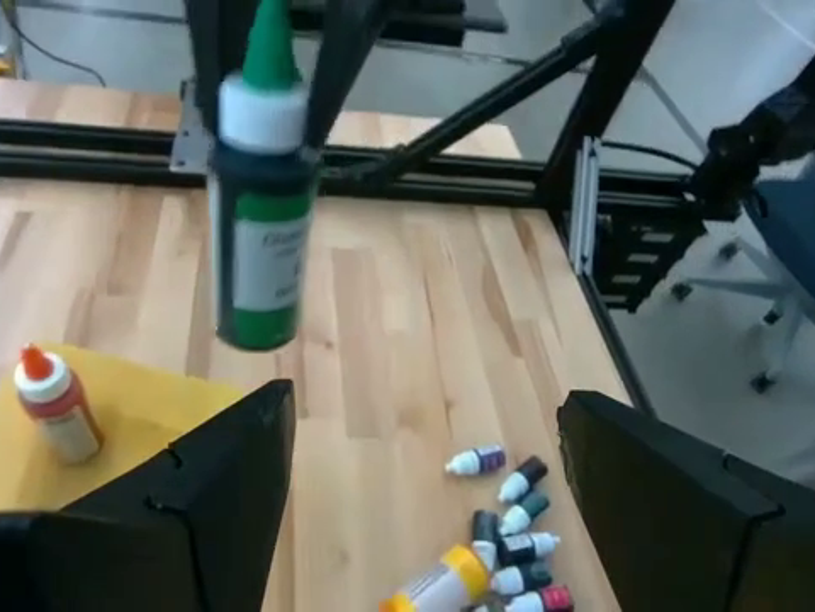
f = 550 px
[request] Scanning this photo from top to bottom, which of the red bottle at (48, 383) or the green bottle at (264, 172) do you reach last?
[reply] the red bottle
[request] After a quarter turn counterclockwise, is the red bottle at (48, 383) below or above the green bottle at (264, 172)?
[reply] below
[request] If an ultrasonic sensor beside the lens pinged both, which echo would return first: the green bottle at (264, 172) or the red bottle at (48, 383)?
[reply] the green bottle
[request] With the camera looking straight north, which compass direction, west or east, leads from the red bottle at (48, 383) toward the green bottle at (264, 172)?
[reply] east
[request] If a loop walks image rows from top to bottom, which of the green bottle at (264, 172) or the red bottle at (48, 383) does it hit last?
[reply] the red bottle
